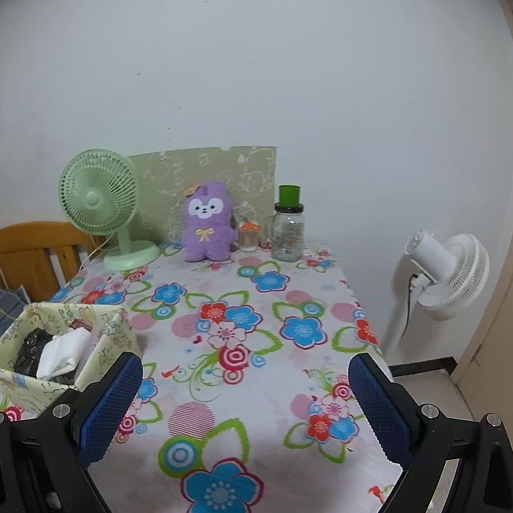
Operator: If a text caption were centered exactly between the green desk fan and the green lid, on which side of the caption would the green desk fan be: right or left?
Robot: left
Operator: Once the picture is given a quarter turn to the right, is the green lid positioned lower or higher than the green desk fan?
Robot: lower
